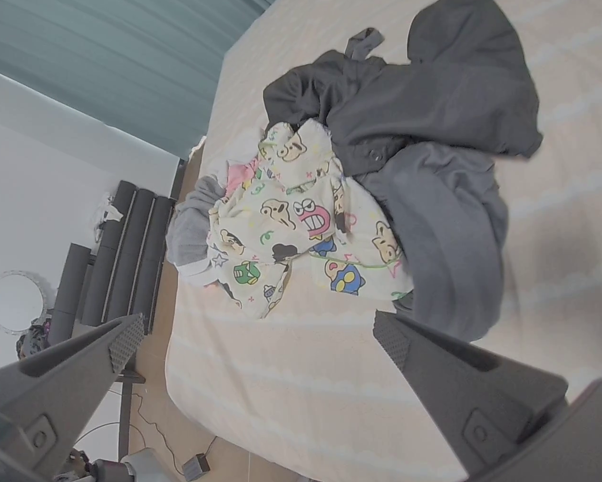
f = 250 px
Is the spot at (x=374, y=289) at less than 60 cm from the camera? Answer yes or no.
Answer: Yes.
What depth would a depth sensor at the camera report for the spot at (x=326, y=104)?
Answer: About 28.6 cm.
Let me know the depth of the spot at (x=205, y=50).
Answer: About 121.0 cm.
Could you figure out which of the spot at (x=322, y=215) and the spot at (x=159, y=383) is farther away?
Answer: The spot at (x=159, y=383).
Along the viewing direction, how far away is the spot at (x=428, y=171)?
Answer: About 20.4 cm.
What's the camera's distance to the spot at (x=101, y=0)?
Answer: About 68.1 cm.
